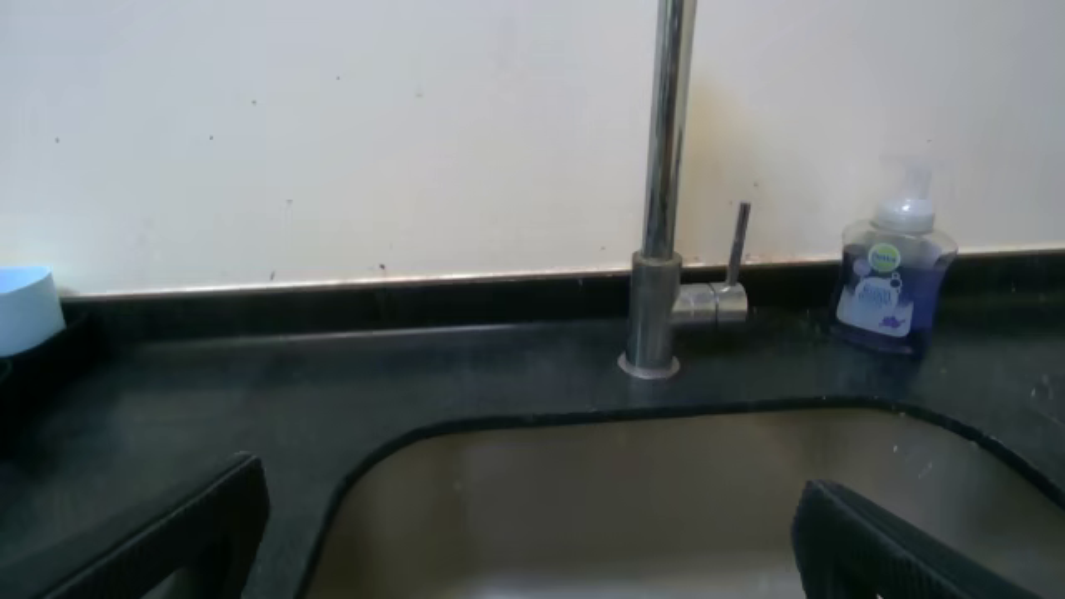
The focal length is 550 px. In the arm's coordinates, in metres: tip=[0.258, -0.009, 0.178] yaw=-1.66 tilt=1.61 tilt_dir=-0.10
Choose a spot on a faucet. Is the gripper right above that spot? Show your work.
Faucet: pixel (666, 183)
Where the gripper would land: below the image
Gap right in the image: about 0.088 m
Gap up in the image: about 0.300 m
Image right, in the arm's axes = (cos(yaw), sin(yaw)) = (cos(-1.66), sin(-1.66)) = (-0.089, -0.996)
Image up, in the arm's axes = (-sin(yaw), cos(yaw)) = (0.996, -0.089)
Move = gap right * image right + gap up * image up = 0.088 * (-0.089, -0.996) + 0.300 * (0.996, -0.089) = (0.291, -0.114) m
New position = tip + move = (0.258, -0.009) + (0.291, -0.114) = (0.549, -0.123) m
Distance to move = sqrt(0.291^2 + (-0.114)^2) = 0.313 m
Lined up (within 0.02 m)? 0.313 >= 0.02, so no
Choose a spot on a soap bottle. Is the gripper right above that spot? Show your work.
Soap bottle: pixel (896, 275)
Where the gripper would land: below the image
Gap right in the image: about 0.278 m
Gap up in the image: about 0.327 m
Image right, in the arm's axes = (cos(yaw), sin(yaw)) = (cos(-1.66), sin(-1.66)) = (-0.089, -0.996)
Image up, in the arm's axes = (-sin(yaw), cos(yaw)) = (0.996, -0.089)
Move = gap right * image right + gap up * image up = 0.278 * (-0.089, -0.996) + 0.327 * (0.996, -0.089) = (0.301, -0.306) m
New position = tip + move = (0.258, -0.009) + (0.301, -0.306) = (0.559, -0.315) m
Distance to move = sqrt(0.301^2 + (-0.306)^2) = 0.429 m
Lined up (within 0.02 m)? 0.429 >= 0.02, so no
